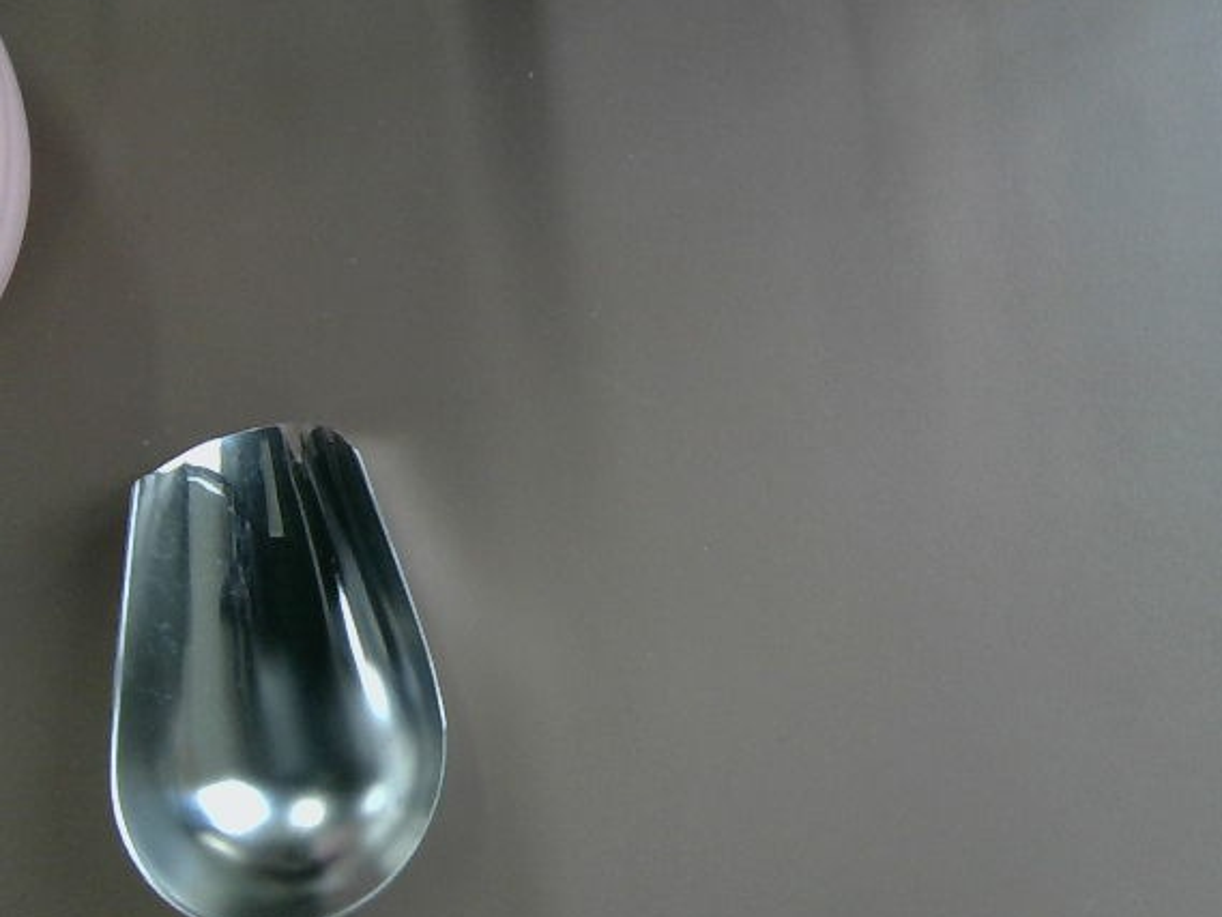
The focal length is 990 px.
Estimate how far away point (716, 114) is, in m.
0.33
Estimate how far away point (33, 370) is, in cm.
32.0
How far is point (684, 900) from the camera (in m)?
0.33
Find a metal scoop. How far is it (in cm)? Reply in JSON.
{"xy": [280, 737], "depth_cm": 29.6}
